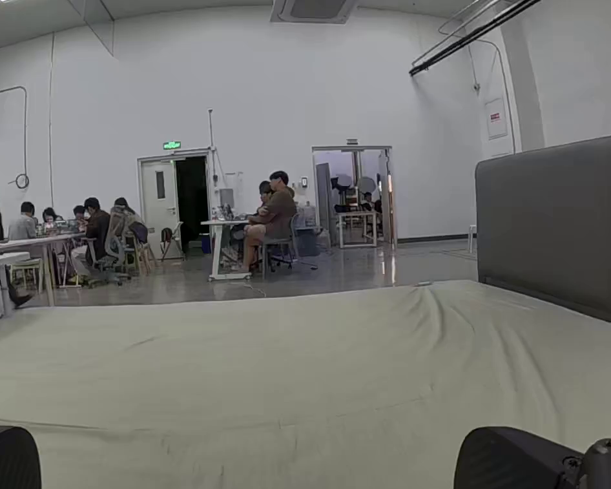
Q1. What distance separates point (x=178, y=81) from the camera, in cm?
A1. 664.2 centimeters

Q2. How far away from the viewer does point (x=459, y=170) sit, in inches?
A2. 309.9 inches

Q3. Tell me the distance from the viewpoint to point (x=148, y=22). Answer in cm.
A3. 638.5 centimeters

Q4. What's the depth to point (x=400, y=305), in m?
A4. 1.228 meters

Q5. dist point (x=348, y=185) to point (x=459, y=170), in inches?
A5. 104.5 inches

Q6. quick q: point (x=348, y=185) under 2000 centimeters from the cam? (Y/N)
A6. Y

